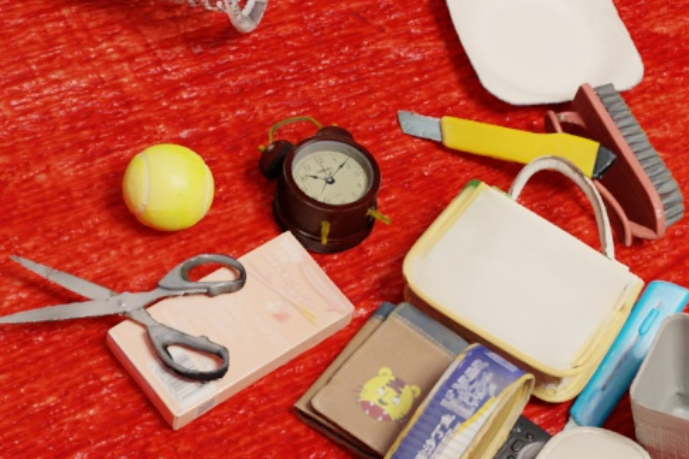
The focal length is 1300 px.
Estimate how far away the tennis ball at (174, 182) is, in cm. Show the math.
Opposite edges: (122, 187), (214, 187)
True size parallel to the image plane ≈ 6.9 cm
Size in the image = 214 - 122 = 92 px
Depth = focal length * true size / size in the image = 1300 * 6.9 / 92 = 97.5 cm
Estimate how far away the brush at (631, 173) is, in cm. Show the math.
Opposite edges: (575, 94), (664, 233)
True size parallel to the image plane ≈ 14.0 cm
Size in the image = sqrt((664 - 575)^2 + (233 - 94)^2) = 165 px
Depth = focal length * true size / size in the image = 1300 * 14.0 / 165 = 110.3 cm
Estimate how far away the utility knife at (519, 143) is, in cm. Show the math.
Opposite edges: (398, 121), (613, 162)
True size parallel to the image plane ≈ 18.3 cm
Size in the image = sqrt((613 - 398)^2 + (162 - 121)^2) = 219 px
Depth = focal length * true size / size in the image = 1300 * 18.3 / 219 = 108.6 cm
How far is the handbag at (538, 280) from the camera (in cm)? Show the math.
Opposite edges: (449, 202), (619, 330)
True size parallel to the image plane ≈ 16.5 cm
Size in the image = sqrt((619 - 449)^2 + (330 - 202)^2) = 213 px
Depth = focal length * true size / size in the image = 1300 * 16.5 / 213 = 100.7 cm
